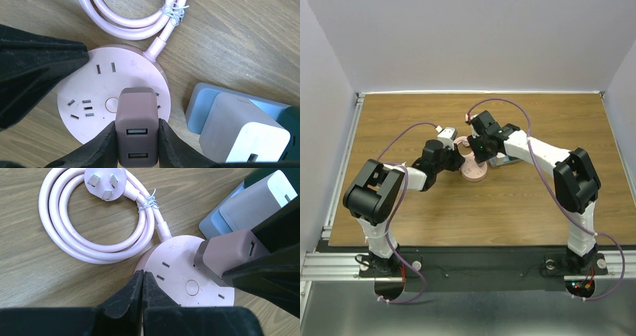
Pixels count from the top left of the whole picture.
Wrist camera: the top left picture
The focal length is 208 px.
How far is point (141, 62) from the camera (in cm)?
17.2
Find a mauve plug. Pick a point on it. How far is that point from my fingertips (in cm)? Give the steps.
Where the fingertips would meet: pixel (138, 124), depth ≈ 14.9 cm
Mauve plug: pixel (137, 108), depth ≈ 13.2 cm
Forward = object depth - fingertip depth = 13.2 - 14.9 = -1.7 cm
Right of the fingertips ≈ 0.0 cm
Down from the fingertips ≈ -1.3 cm
Distance = √(forward² + right² + down²) = √((-1.7)² + 0.0² + (-1.3)²) = 2.1 cm
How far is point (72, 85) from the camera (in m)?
0.182
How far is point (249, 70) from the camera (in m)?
0.199
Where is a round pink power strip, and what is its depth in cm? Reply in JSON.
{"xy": [83, 99], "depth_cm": 18.5}
